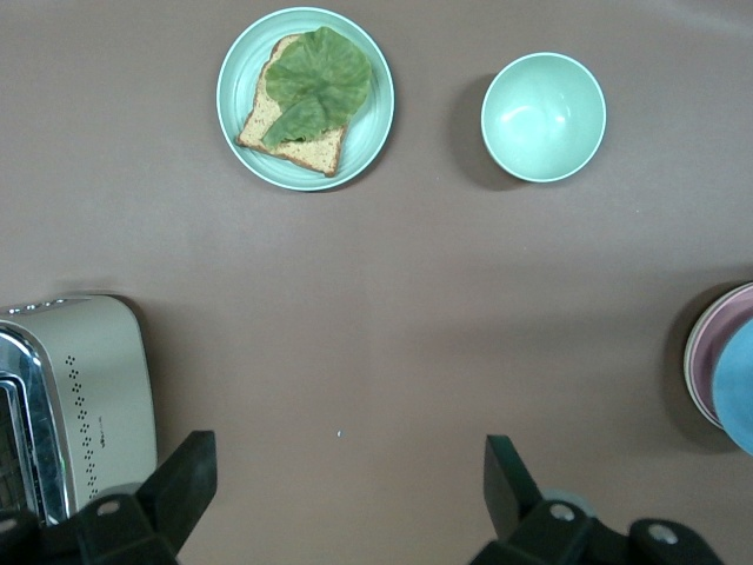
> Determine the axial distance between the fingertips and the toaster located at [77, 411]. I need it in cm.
That'd be 24.9 cm.
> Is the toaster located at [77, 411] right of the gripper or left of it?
Easy: left.
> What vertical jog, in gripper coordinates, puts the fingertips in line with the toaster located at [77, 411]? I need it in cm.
It's 7.5 cm down in the gripper's frame.
